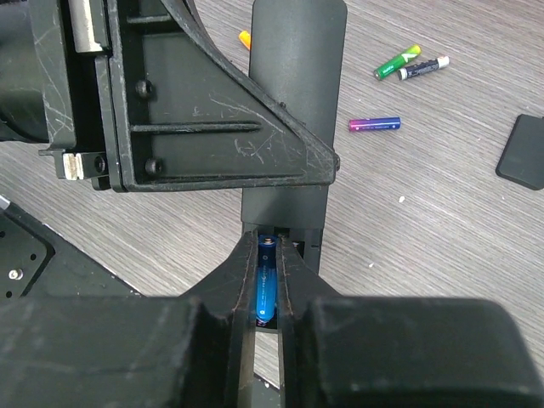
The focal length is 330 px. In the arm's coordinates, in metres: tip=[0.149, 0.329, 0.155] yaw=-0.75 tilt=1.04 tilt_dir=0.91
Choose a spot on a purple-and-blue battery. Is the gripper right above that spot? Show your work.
Purple-and-blue battery: at (375, 123)
Spot straight below the gripper: (267, 243)
Error right in the picture ≈ 0.070 m
Error up in the picture ≈ 0.106 m
Picture right, in the arm's axes = (cos(yaw), sin(yaw)) = (cos(-0.75), sin(-0.75)) = (0.732, -0.682)
Picture up, in the arm's axes = (-sin(yaw), cos(yaw)) = (0.682, 0.732)
Move = error right × picture right + error up × picture up = 0.070 × (0.732, -0.682) + 0.106 × (0.682, 0.732) = (0.124, 0.030) m
New position = tip + move = (0.149, 0.329) + (0.124, 0.030) = (0.273, 0.359) m
Length of the move = √(0.124² + 0.030²) = 0.128 m
Lined up (within 0.02 m)? 0.128 ≥ 0.02, so no
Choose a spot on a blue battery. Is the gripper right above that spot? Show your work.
Blue battery: at (267, 280)
Spot straight below the gripper: (267, 243)
Error right in the picture ≈ 0.002 m
Error up in the picture ≈ -0.016 m
Picture right, in the arm's axes = (cos(yaw), sin(yaw)) = (cos(-0.75), sin(-0.75)) = (0.732, -0.682)
Picture up, in the arm's axes = (-sin(yaw), cos(yaw)) = (0.682, 0.732)
Move = error right × picture right + error up × picture up = 0.002 × (0.732, -0.682) + (-0.016) × (0.682, 0.732) = (-0.009, -0.013) m
New position = tip + move = (0.149, 0.329) + (-0.009, -0.013) = (0.140, 0.316) m
Length of the move = √((-0.009)² + (-0.013)²) = 0.016 m
Lined up (within 0.02 m)? 0.016 < 0.02, so yes
